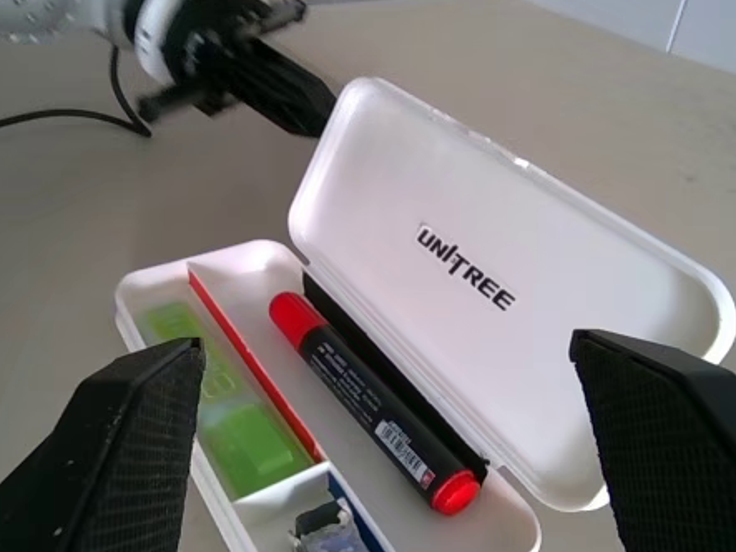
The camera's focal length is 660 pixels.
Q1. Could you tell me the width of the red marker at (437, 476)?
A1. About 0.7 inches.

